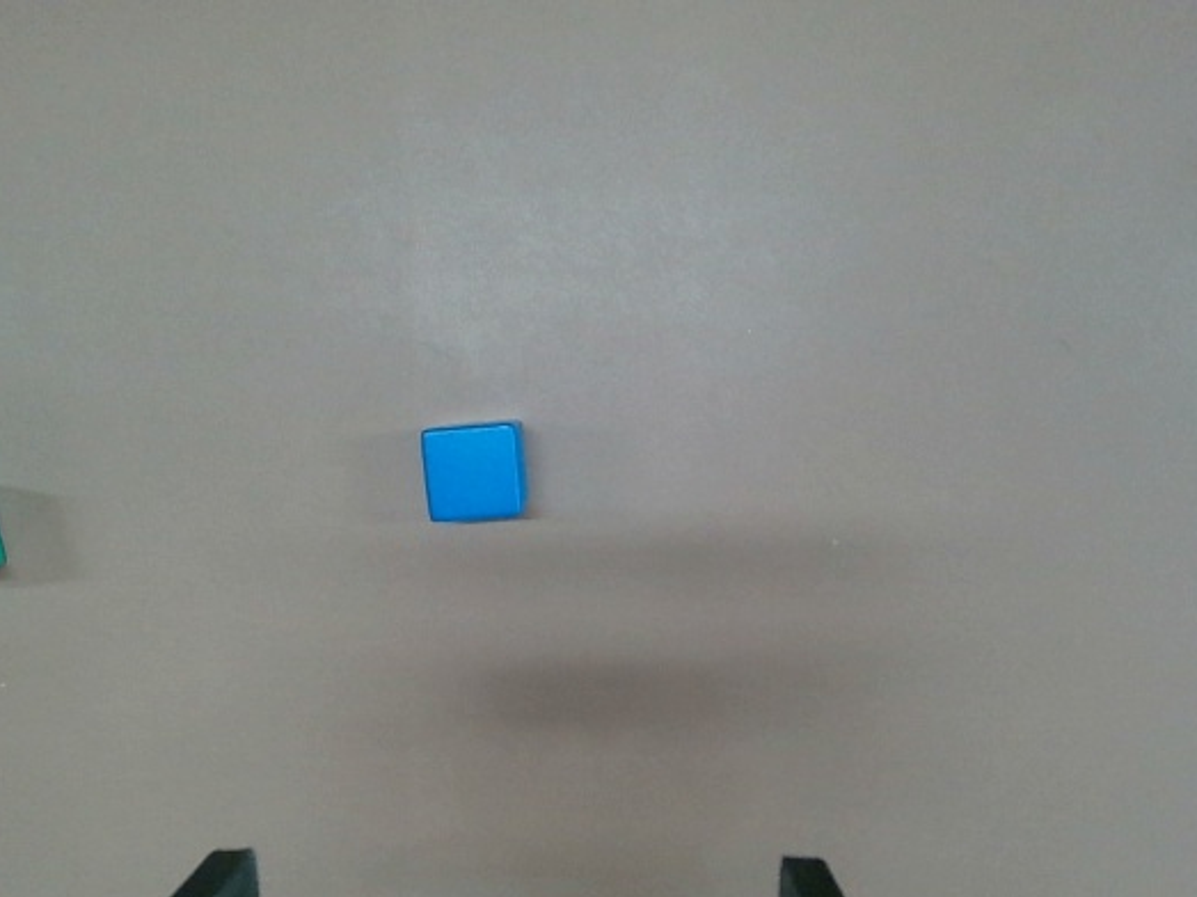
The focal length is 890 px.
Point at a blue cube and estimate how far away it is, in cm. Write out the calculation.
Position in the image: (472, 472)
Edge pixels: (424, 477), (527, 468)
Apparent size = √((527 - 424)² + (477 - 468)²) = 103 px
Real size ≈ 5.5 cm
Depth = focal length × real size / apparent size = 890 × 5.5 / 103 = 47.5 cm
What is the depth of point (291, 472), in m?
0.519
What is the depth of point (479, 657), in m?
0.539
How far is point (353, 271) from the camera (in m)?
0.498
